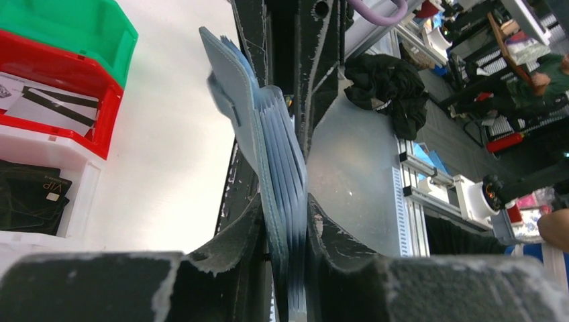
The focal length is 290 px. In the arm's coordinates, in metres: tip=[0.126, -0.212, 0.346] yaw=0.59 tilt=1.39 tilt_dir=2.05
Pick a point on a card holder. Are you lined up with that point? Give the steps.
Card holder: at (268, 147)
Where the gripper would land if lowered straight down: (158, 271)
Error right in the picture ~ -0.028 m, ignoring height (the point only appears right of the landing spot because of the viewpoint)
Error up in the picture ~ 0.005 m
Picture right, in the arm's axes = (cos(yaw), sin(yaw)) = (cos(0.59), sin(0.59)) = (0.831, 0.556)
Picture up, in the arm's axes = (-sin(yaw), cos(yaw)) = (-0.556, 0.831)
Move = error right * picture right + error up * picture up = -0.028 * (0.831, 0.556) + 0.005 * (-0.556, 0.831) = (-0.026, -0.011) m
Target = tip + move = (0.126, -0.212) + (-0.026, -0.011) = (0.100, -0.223) m
Distance to move = sqrt((-0.026)**2 + (-0.011)**2) = 0.028 m
Lined up (within 0.02 m)? 0.028 >= 0.02, so no
